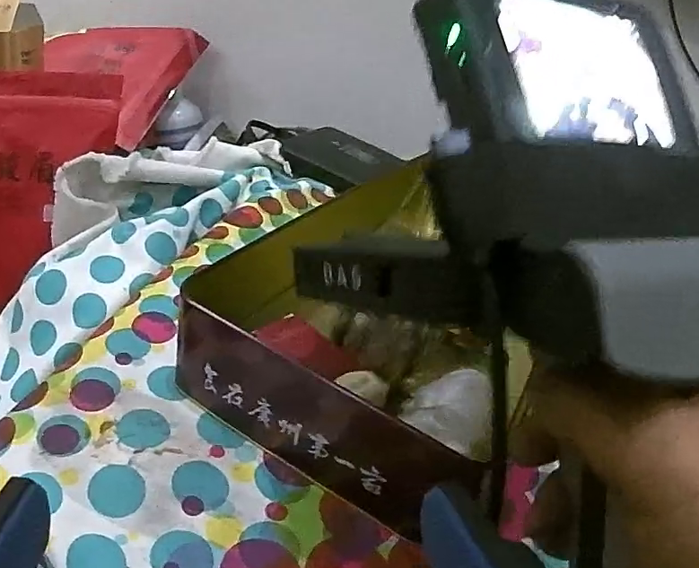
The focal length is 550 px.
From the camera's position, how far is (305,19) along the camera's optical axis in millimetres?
534

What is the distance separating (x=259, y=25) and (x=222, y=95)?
0.322ft

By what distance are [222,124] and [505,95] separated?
515mm

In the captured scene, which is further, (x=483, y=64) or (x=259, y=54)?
(x=259, y=54)

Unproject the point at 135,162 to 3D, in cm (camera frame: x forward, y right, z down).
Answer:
(38.2, -15.5, -9.3)

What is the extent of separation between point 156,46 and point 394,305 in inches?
19.64

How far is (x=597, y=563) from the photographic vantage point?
125mm

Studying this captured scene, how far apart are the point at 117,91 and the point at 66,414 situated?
25.5 centimetres

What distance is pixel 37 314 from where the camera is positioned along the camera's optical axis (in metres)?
0.320

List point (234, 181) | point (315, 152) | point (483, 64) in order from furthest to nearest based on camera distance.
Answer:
point (315, 152) > point (234, 181) > point (483, 64)

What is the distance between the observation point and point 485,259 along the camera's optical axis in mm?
131

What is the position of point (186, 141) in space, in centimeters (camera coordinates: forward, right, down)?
(56.0, -17.0, -15.6)

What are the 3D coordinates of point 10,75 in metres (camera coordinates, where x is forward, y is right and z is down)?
(0.335, -0.243, -0.164)

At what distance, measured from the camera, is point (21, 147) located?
34.6cm

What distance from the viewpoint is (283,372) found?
0.692 ft

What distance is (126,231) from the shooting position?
35.9 cm

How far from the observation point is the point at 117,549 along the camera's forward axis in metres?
0.174

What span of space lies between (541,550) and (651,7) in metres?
0.486

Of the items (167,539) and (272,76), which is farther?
(272,76)

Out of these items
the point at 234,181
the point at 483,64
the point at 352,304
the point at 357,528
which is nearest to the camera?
the point at 483,64

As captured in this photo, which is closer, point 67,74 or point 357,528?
point 357,528

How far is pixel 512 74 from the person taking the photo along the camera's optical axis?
134mm

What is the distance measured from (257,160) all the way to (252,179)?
0.067 ft
